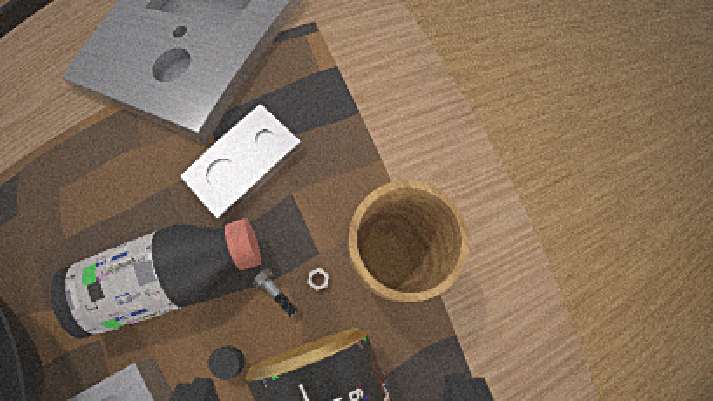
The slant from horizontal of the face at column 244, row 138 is 1°.
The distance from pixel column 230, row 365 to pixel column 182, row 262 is 0.07 m.
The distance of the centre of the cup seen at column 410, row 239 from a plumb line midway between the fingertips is 0.07 m.
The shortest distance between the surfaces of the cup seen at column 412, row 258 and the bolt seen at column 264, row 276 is 0.05 m.
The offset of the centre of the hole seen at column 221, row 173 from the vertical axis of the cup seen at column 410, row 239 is 0.13 m.
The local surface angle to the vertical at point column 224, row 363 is 90°.
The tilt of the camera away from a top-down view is 16°.
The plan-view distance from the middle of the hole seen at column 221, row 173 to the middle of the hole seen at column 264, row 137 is 0.04 m.
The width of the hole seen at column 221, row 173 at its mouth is 0.02 m.
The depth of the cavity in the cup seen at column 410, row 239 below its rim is 0.08 m.
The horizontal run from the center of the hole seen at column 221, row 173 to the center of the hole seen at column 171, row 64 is 0.11 m.
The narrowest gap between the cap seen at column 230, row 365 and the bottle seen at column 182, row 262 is 0.03 m.
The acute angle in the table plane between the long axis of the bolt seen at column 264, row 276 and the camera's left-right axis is 46°.
